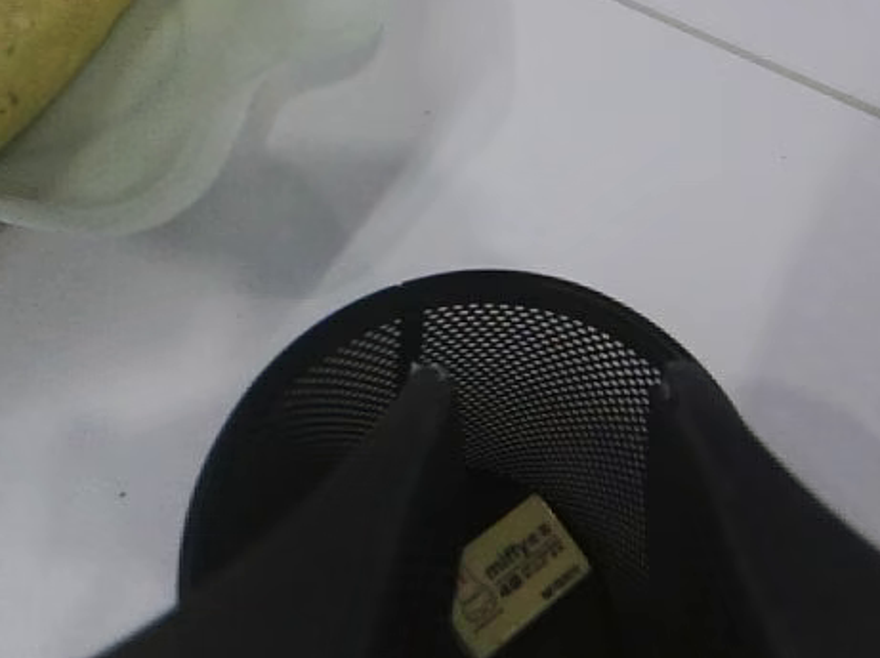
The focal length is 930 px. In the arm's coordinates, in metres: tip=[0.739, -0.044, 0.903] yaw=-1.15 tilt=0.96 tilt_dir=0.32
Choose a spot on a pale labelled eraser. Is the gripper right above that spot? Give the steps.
Pale labelled eraser: pixel (514, 576)
Going straight down, the gripper lands at: (479, 547)
Offset right in the image ≈ 0.007 m
Offset up in the image ≈ -0.006 m
Image right, in the arm's axes = (cos(yaw), sin(yaw)) = (cos(-1.15), sin(-1.15)) = (0.408, -0.913)
Image up, in the arm's axes = (-sin(yaw), cos(yaw)) = (0.913, 0.408)
Move = offset right × image right + offset up × image up = 0.007 × (0.408, -0.913) + (-0.006) × (0.913, 0.408) = (-0.003, -0.009) m
Target = tip + move = (0.739, -0.044) + (-0.003, -0.009) = (0.736, -0.053) m
Length of the move = √((-0.003)² + (-0.009)²) = 0.009 m
Lined up (within 0.02 m)? 0.009 < 0.02, so yes
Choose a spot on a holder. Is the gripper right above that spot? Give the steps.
Holder: pixel (520, 287)
Going straight down, the gripper lands at: (479, 547)
Offset right in the image ≈ -0.001 m
Offset up in the image ≈ 0.027 m
Image right, in the arm's axes = (cos(yaw), sin(yaw)) = (cos(-1.15), sin(-1.15)) = (0.408, -0.913)
Image up, in the arm's axes = (-sin(yaw), cos(yaw)) = (0.913, 0.408)
Move = offset right × image right + offset up × image up = -0.001 × (0.408, -0.913) + 0.027 × (0.913, 0.408) = (0.024, 0.012) m
Target = tip + move = (0.739, -0.044) + (0.024, 0.012) = (0.763, -0.032) m
Length of the move = √(0.024² + 0.012²) = 0.027 m
Lined up (within 0.02 m)? 0.027 ≥ 0.02, so no
